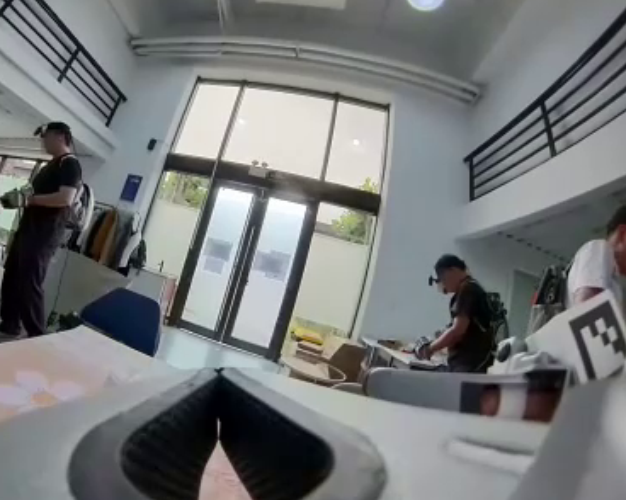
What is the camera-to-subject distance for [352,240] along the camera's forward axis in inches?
158.30

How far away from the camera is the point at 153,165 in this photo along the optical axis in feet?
11.167

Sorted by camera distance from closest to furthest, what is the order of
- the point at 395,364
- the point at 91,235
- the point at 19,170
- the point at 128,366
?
1. the point at 128,366
2. the point at 395,364
3. the point at 91,235
4. the point at 19,170

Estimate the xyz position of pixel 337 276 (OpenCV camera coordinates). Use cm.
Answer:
(36.6, 38.4, 391.9)

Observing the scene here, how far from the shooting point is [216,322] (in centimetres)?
354.4

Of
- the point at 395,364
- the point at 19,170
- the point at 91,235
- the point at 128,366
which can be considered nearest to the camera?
the point at 128,366

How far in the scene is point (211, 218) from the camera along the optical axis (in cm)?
375.8

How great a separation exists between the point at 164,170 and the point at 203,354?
304.8cm

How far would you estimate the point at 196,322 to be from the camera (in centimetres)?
349.8

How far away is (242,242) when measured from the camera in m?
3.752

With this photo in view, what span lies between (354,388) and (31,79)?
13.725 ft

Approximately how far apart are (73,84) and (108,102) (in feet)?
2.736

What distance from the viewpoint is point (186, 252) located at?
141.82 inches

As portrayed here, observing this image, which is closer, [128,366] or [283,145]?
[128,366]

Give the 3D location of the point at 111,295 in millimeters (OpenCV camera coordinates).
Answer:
(-975, 239, 997)

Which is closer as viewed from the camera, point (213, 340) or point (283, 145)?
point (213, 340)

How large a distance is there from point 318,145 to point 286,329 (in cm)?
291.4

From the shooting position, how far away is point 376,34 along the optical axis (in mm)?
4016

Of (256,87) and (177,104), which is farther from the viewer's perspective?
(256,87)

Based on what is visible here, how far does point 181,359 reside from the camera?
250.2 centimetres

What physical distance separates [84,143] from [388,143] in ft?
15.823

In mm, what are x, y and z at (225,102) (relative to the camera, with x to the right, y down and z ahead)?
(-1437, -2721, 4118)

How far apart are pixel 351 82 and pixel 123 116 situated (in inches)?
160.66
